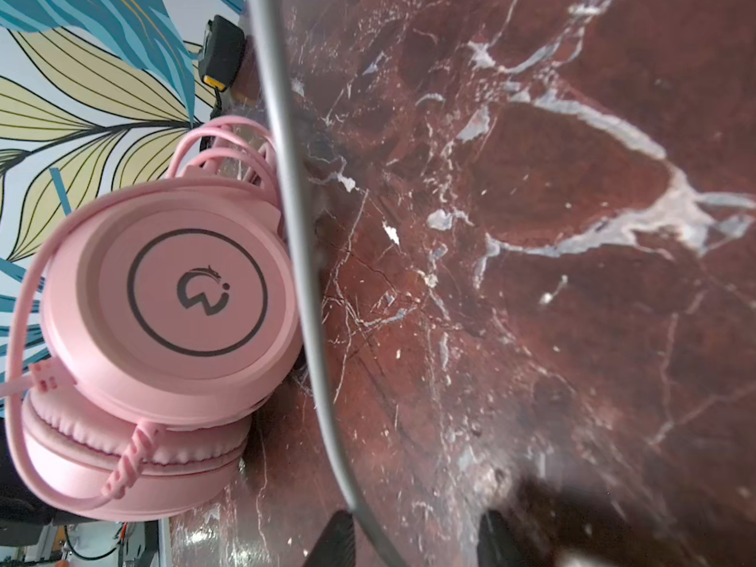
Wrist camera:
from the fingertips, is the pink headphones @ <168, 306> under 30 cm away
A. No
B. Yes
B

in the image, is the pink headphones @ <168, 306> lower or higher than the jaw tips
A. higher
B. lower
A

